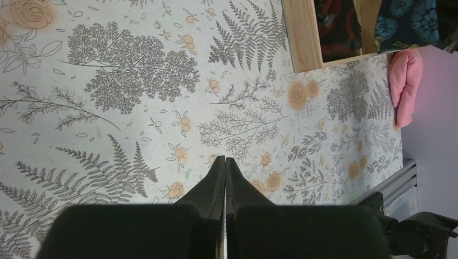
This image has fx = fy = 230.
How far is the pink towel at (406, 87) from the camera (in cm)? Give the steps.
Real size ≈ 6.4 cm
Edge pixels: (390, 84), (416, 90)
Size in the image = √((416 - 390)² + (90 - 84)²) = 27 px
Distance from the camera = focal length × real size / size in the image = 230 × 6.4 / 27 = 54.5 cm
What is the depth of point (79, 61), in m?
0.213
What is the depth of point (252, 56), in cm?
32.2
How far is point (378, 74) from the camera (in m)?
0.518
